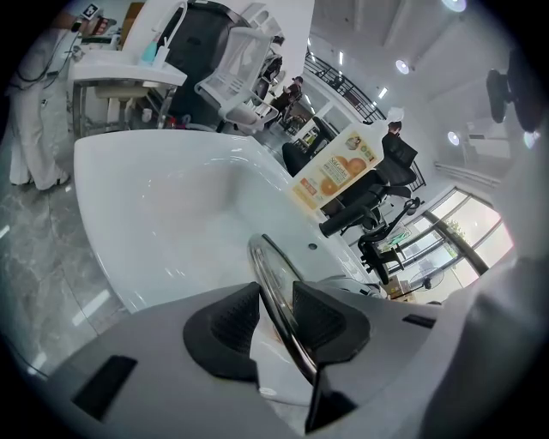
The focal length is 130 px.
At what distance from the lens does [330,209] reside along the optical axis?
2.174 feet

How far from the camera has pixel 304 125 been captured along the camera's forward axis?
4094 millimetres

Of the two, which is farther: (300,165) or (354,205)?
(300,165)

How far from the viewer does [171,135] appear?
158 millimetres

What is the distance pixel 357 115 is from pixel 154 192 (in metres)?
5.891

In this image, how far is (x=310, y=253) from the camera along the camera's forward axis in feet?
0.997

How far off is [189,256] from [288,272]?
22.8 centimetres

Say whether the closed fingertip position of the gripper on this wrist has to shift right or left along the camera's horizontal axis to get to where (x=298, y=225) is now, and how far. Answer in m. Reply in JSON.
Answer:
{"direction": "right", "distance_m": 0.048}

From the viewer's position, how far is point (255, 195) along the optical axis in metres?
0.300

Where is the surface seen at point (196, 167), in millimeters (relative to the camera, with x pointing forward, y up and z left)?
(178, 79, 124)

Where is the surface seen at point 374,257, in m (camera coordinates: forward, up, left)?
(1.046, -0.391, -0.969)

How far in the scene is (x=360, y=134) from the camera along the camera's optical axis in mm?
192

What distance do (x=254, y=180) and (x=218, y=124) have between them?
1.056m

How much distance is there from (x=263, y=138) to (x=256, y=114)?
1702mm

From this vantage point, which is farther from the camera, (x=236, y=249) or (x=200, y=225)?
(x=236, y=249)

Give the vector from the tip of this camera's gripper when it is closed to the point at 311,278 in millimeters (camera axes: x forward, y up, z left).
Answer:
(211, -110, -92)

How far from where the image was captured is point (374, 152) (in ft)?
0.648

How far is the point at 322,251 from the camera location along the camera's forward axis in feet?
0.969

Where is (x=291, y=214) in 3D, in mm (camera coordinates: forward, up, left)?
(295, 6, -38)

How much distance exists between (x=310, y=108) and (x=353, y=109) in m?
1.630

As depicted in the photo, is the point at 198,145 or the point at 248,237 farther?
the point at 248,237

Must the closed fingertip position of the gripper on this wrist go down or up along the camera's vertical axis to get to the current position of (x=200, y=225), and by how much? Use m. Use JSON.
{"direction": "up", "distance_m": 0.039}

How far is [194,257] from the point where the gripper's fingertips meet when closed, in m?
0.175

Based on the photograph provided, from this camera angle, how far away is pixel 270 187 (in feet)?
0.952

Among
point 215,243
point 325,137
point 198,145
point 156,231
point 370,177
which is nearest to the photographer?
point 156,231

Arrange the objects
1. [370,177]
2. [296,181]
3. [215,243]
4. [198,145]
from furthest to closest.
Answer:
[370,177] > [296,181] > [215,243] > [198,145]

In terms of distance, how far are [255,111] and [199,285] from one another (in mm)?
1076
